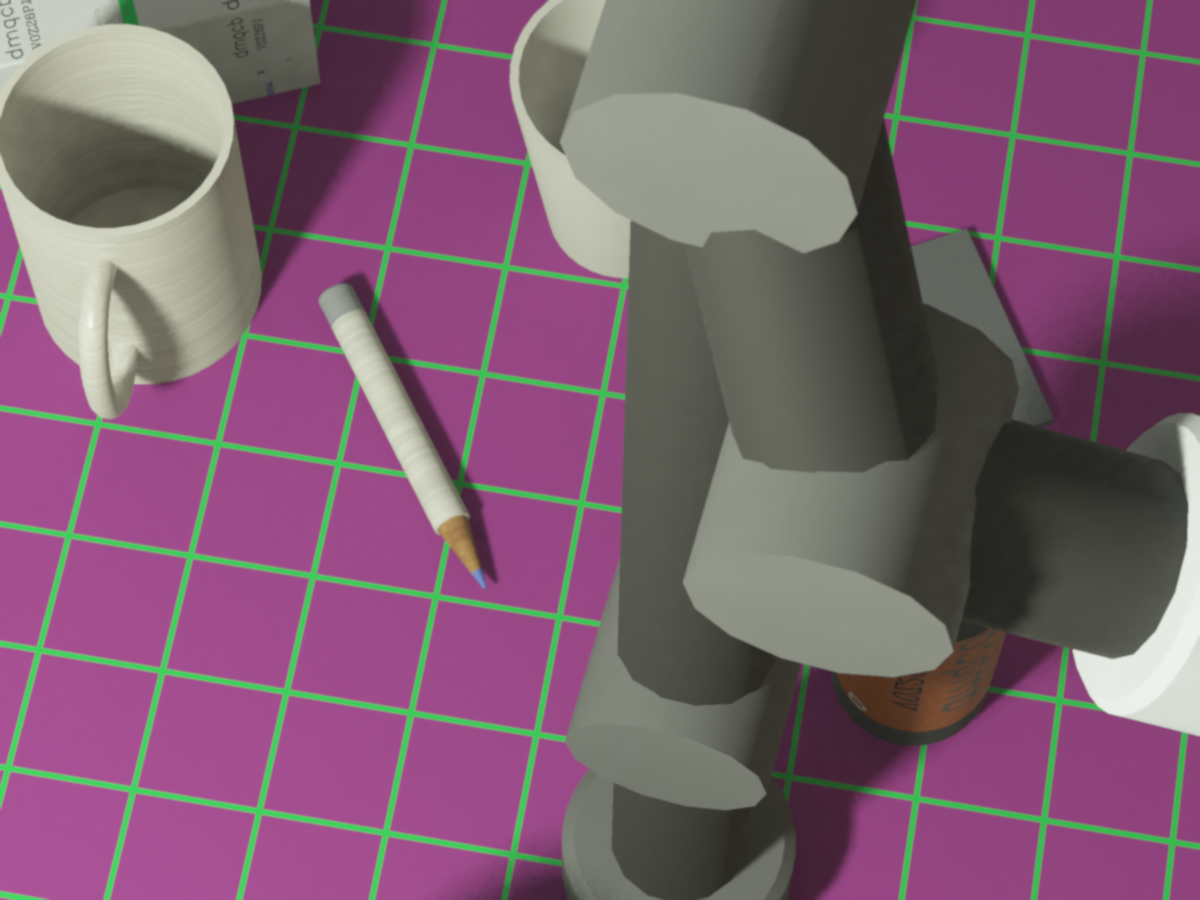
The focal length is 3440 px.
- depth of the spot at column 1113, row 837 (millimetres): 1178
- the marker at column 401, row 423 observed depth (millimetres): 1226
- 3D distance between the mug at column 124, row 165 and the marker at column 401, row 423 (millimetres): 144
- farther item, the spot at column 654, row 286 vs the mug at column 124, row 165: mug at column 124, row 165
